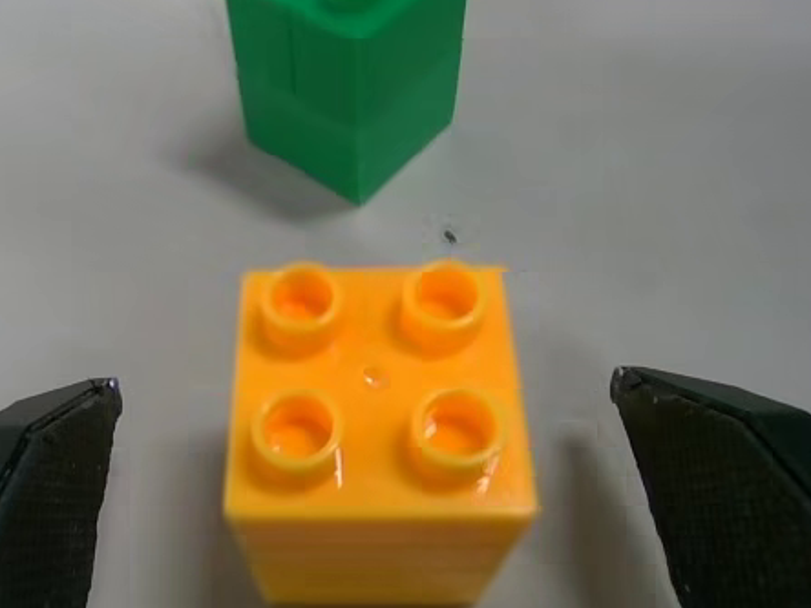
**What's the grasp width for the orange-yellow cube seen at x=379, y=461? A rough figure will do.**
3 cm

**How much is the distance from the orange-yellow cube seen at x=379, y=461 to the green cube seen at x=349, y=50?
a: 7 cm
b: 13 cm**
a

**What distance is the green cube seen at x=349, y=50 from the camera at?
a: 6 cm
b: 11 cm**
b

